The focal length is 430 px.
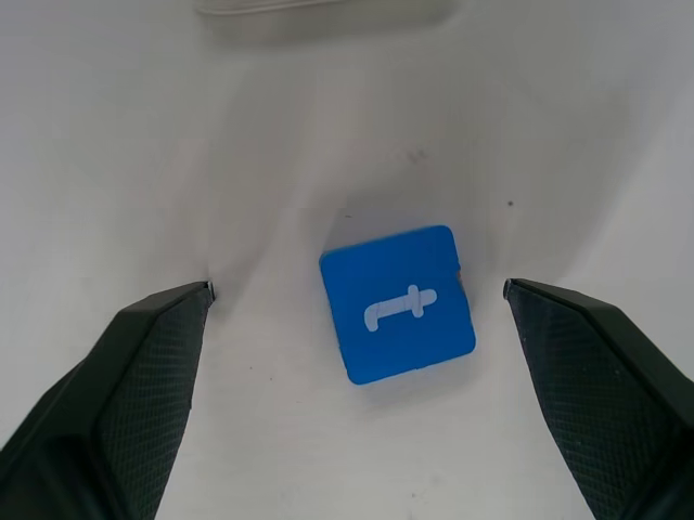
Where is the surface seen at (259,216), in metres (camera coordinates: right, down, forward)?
(-0.021, -0.011, 0.111)

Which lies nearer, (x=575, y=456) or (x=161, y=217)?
(x=575, y=456)

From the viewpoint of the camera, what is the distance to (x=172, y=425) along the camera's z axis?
7.8 cm

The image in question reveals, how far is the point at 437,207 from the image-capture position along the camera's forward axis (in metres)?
0.116

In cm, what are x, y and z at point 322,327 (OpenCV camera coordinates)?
(-0.5, 1.8, 11.2)

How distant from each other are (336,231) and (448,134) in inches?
1.58

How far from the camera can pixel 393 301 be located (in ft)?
0.326

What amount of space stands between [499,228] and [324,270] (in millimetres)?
52

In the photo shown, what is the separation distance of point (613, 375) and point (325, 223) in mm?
72

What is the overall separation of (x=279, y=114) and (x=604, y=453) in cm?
10.0

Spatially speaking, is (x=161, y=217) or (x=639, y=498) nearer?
(x=639, y=498)

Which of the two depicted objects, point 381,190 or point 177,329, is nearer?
point 177,329

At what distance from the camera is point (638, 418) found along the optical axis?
60 millimetres

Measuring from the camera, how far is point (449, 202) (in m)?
0.116

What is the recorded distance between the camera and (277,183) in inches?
4.38

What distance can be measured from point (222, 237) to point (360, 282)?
0.038 metres

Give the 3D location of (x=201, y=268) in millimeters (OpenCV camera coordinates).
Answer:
(-36, 2, 110)

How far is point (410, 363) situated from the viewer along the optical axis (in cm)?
10.0

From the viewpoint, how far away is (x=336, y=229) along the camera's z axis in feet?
0.372

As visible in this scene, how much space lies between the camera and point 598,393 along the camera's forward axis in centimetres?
6.8
